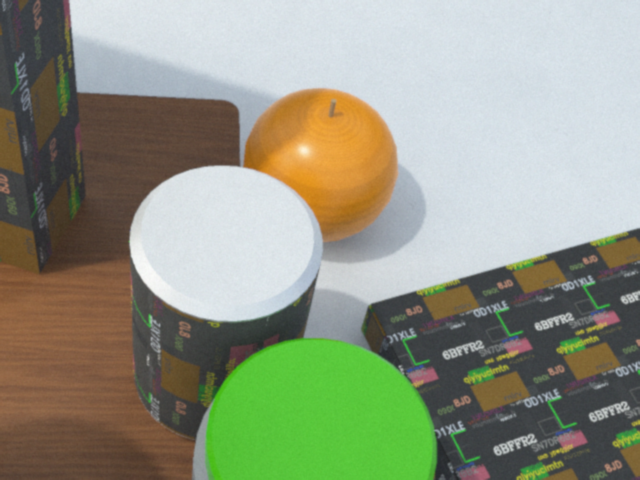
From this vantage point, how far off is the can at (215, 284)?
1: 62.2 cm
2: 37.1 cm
2
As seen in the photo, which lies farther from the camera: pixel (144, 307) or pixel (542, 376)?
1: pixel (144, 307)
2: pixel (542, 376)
2
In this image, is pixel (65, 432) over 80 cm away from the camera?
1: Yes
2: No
2
